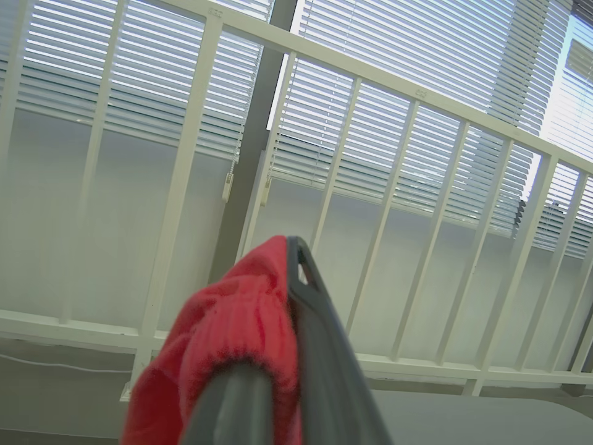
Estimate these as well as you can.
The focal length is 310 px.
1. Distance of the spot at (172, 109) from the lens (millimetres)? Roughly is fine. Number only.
786
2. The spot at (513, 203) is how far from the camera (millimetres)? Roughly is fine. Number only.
1195
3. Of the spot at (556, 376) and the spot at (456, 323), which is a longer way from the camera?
spot at (556, 376)
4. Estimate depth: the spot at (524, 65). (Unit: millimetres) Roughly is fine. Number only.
1214
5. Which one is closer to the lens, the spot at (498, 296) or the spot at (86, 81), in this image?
spot at (86, 81)
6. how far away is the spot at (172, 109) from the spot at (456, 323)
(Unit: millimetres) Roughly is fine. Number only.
1187
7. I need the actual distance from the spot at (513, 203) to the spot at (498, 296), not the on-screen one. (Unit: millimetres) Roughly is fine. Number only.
363
